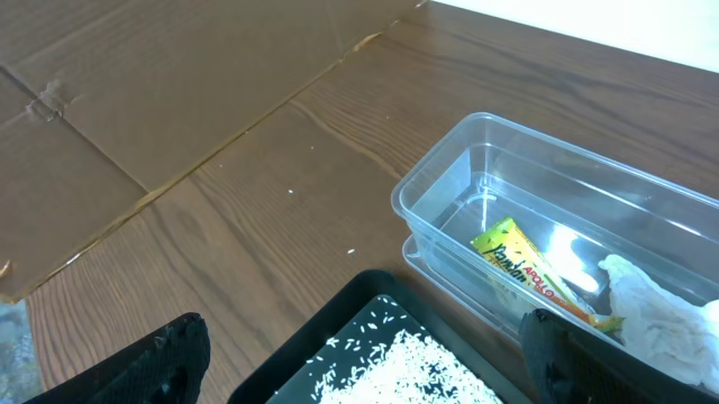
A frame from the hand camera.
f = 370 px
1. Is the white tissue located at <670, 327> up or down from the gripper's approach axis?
Down.
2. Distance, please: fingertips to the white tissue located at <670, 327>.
Roughly 291 mm.
